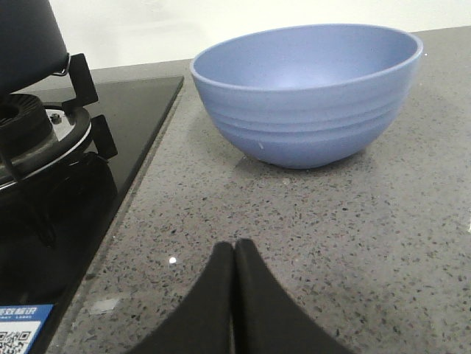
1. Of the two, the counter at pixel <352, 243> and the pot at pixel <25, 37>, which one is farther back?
My answer is the pot.
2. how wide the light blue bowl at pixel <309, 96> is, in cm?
Around 12 centimetres, I'd say.
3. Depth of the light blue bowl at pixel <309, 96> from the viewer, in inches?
The camera is 7 inches from the light blue bowl at pixel <309, 96>.
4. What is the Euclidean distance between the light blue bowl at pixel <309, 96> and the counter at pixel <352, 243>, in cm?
About 8 centimetres apart.
